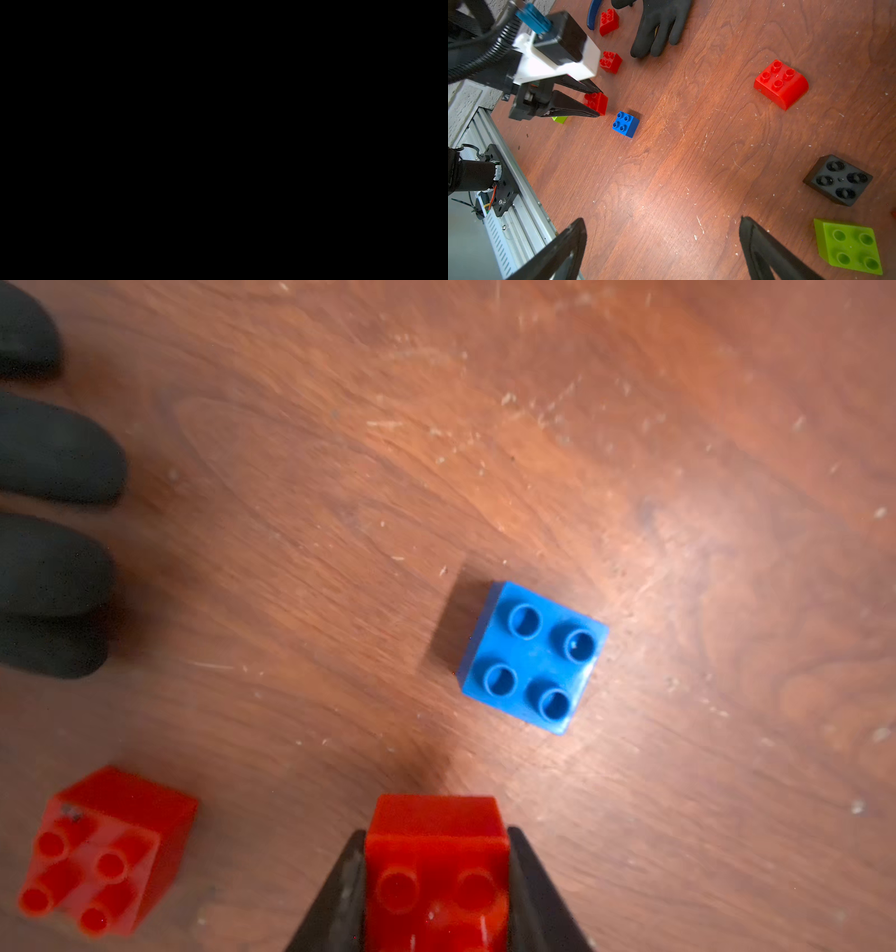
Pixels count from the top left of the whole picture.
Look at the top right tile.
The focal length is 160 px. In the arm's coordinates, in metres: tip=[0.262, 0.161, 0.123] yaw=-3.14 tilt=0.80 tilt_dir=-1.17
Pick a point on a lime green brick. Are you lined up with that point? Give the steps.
Lime green brick: at (847, 246)
Where the gripper would land, going straight down: (699, 204)
Gap right in the image ≈ 0.125 m
Gap up in the image ≈ -0.021 m
Image right, in the arm's axes = (cos(yaw), sin(yaw)) = (cos(-3.14), sin(-3.14)) = (-1.000, -0.002)
Image up, in the arm's axes = (-sin(yaw), cos(yaw)) = (0.002, -1.000)
Move = gap right × image right + gap up × image up = 0.125 × (-1.000, -0.002) + (-0.021) × (0.002, -1.000) = (-0.125, 0.021) m
New position = tip + move = (0.262, 0.161) + (-0.125, 0.021) = (0.137, 0.182) m
Length of the move = √((-0.125)² + 0.021²) = 0.127 m
Lined up (within 0.02 m)? 0.127 ≥ 0.02, so no
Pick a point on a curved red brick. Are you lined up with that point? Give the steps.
Curved red brick: at (781, 83)
Where the gripper would land, going straight down: (699, 204)
Gap right in the image ≈ 0.101 m
Gap up in the image ≈ 0.127 m
Image right, in the arm's axes = (cos(yaw), sin(yaw)) = (cos(-3.14), sin(-3.14)) = (-1.000, -0.002)
Image up, in the arm's axes = (-sin(yaw), cos(yaw)) = (0.002, -1.000)
Move = gap right × image right + gap up × image up = 0.101 × (-1.000, -0.002) + 0.127 × (0.002, -1.000) = (-0.101, -0.127) m
New position = tip + move = (0.262, 0.161) + (-0.101, -0.127) = (0.161, 0.034) m
Length of the move = √((-0.101)² + (-0.127)²) = 0.162 m
Lined up (within 0.02 m)? 0.162 ≥ 0.02, so no
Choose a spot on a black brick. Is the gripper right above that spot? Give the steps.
Black brick: at (838, 180)
Where the gripper would land, going straight down: (699, 204)
Gap right in the image ≈ 0.131 m
Gap up in the image ≈ 0.029 m
Image right, in the arm's axes = (cos(yaw), sin(yaw)) = (cos(-3.14), sin(-3.14)) = (-1.000, -0.002)
Image up, in the arm's axes = (-sin(yaw), cos(yaw)) = (0.002, -1.000)
Move = gap right × image right + gap up × image up = 0.131 × (-1.000, -0.002) + 0.029 × (0.002, -1.000) = (-0.131, -0.029) m
New position = tip + move = (0.262, 0.161) + (-0.131, -0.029) = (0.131, 0.132) m
Length of the move = √((-0.131)² + (-0.029)²) = 0.134 m
Lined up (within 0.02 m)? 0.134 ≥ 0.02, so no
